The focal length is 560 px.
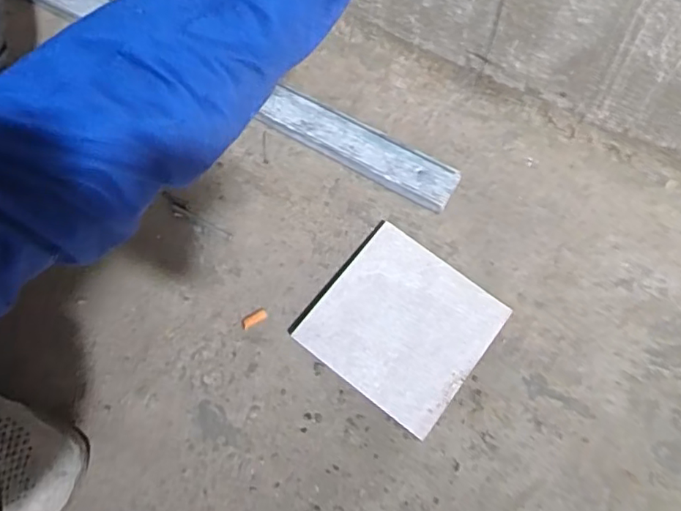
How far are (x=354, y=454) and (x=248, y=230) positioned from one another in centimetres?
24.5

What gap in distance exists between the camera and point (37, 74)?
0.877 feet

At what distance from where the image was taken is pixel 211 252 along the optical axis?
1.887 ft

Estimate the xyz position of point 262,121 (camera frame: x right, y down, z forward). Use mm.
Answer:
(-86, -148, 619)

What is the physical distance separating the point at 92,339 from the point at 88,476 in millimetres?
125

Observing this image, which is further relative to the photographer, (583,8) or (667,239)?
(667,239)

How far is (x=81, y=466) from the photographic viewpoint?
18.80 inches

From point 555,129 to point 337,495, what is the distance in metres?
0.438

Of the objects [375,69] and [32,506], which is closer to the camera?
[32,506]

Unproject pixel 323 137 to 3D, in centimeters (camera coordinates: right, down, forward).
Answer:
(-1.9, -12.9, 61.3)

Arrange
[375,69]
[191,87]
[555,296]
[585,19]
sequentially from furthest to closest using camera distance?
[375,69] → [555,296] → [585,19] → [191,87]

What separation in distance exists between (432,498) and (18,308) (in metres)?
0.430

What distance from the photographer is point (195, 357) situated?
540mm

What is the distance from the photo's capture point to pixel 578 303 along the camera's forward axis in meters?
0.554

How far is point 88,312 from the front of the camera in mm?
554

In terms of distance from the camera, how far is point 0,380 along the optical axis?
0.503m

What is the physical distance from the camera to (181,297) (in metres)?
0.560

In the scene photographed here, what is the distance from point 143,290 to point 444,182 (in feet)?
1.072

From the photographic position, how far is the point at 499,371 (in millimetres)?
536

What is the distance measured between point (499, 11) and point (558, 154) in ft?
0.553

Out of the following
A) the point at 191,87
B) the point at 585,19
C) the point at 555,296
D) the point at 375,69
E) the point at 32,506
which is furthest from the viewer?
the point at 375,69

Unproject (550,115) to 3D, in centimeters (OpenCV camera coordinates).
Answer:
(22.5, -15.0, 60.3)

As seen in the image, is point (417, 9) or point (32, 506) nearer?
point (32, 506)
